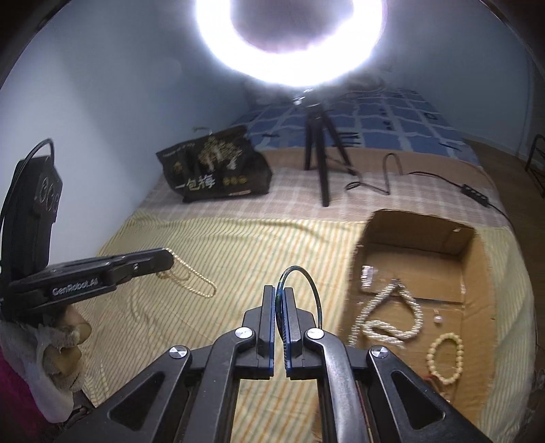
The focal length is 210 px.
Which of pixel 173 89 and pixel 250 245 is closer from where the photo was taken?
pixel 250 245

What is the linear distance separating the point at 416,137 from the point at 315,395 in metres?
0.71

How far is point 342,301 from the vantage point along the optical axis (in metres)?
0.24

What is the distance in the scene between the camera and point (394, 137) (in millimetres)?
512

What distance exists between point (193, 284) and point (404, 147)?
1.994 feet

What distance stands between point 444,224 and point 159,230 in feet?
1.76

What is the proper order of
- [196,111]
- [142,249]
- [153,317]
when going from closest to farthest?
[153,317] < [142,249] < [196,111]

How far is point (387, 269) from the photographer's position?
0.812 feet

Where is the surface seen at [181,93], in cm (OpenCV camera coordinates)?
(-35.9, -55.1, 61.0)

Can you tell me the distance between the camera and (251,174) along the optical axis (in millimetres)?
395

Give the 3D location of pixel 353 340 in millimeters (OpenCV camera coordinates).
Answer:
(89, 117, 203)

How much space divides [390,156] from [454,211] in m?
0.21

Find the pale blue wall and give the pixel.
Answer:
[119,85]

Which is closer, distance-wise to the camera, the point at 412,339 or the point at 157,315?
the point at 412,339

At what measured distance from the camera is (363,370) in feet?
0.20

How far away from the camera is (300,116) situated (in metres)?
0.74

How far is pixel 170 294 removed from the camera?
0.32 m

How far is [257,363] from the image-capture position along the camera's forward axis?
67 millimetres
